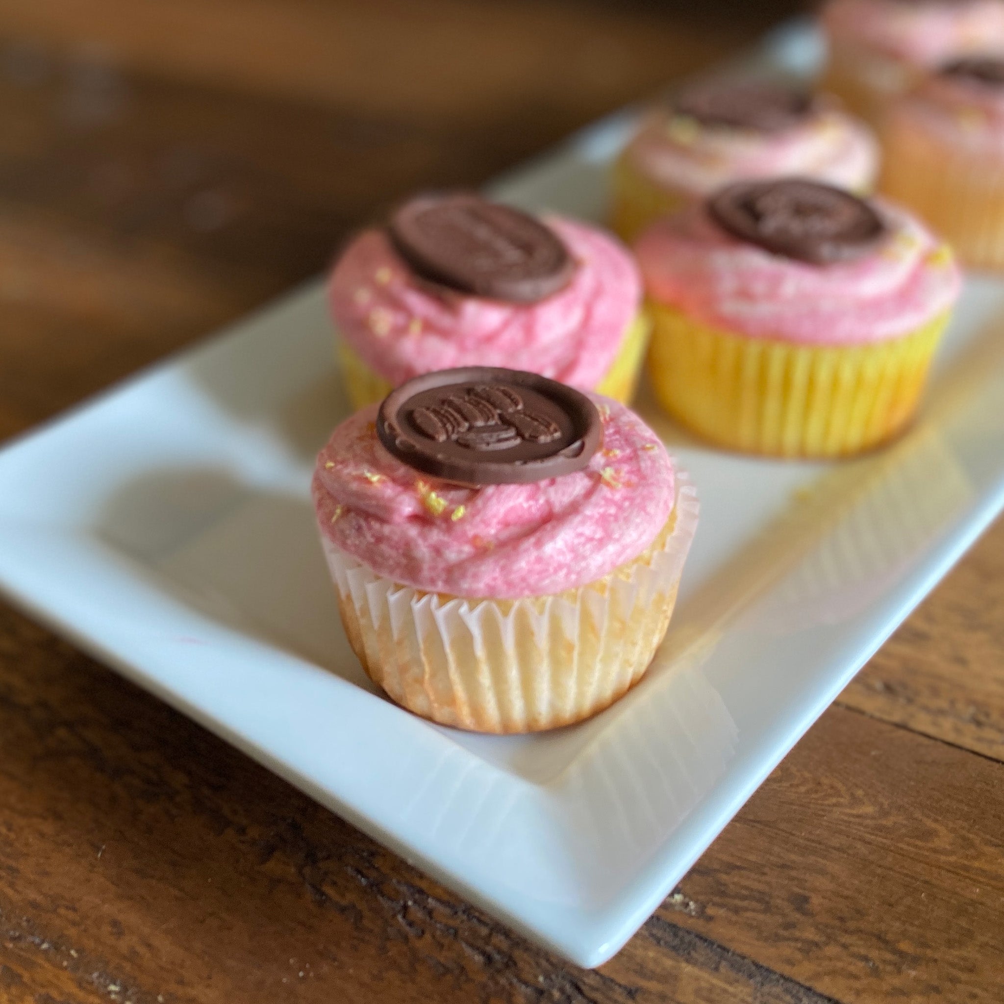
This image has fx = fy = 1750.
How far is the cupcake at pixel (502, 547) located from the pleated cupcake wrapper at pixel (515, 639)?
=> 0.020 m
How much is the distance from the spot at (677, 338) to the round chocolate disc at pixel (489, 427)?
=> 0.107 m
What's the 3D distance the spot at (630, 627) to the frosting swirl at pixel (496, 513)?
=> 0.036 m
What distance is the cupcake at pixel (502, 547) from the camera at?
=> 0.312 m
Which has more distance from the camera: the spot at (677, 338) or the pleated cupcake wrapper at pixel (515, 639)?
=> the spot at (677, 338)
